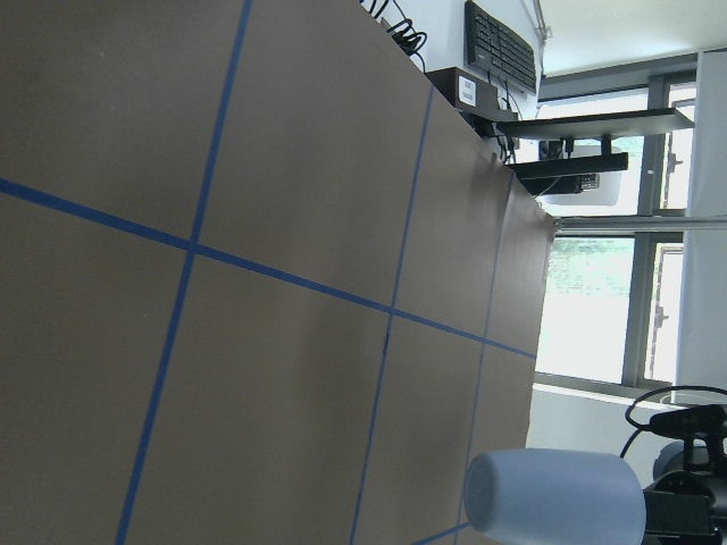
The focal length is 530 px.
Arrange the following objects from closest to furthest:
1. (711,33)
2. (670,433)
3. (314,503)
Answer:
(670,433) → (314,503) → (711,33)

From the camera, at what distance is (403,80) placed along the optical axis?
32.50 inches

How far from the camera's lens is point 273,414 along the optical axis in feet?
2.07

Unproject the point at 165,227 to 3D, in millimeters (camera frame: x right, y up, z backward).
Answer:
(-188, 45, -500)

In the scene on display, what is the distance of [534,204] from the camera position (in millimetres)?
1379

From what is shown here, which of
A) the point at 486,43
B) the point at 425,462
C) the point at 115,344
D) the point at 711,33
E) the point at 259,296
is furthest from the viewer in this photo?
the point at 711,33

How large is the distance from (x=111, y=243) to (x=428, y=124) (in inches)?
23.53

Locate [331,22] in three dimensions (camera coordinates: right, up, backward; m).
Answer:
(-0.042, 0.326, -0.679)

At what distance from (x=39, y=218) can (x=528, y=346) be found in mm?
1238

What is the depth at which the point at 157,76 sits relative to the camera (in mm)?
487

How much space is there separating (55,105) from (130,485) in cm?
33.6

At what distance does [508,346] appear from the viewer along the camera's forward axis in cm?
128.7

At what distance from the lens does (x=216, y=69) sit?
1.767 feet

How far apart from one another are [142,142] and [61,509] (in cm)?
32.1

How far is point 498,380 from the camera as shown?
1.24 meters

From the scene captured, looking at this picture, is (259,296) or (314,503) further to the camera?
(314,503)

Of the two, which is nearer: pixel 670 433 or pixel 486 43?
pixel 670 433

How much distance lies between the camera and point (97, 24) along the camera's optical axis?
0.44 m

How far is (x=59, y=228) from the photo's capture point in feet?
1.39

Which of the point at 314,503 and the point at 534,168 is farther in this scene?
the point at 534,168

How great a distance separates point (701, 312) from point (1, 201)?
2722 millimetres

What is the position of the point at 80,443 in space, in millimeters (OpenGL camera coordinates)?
(-240, -143, -445)

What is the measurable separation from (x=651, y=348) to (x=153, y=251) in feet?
9.10
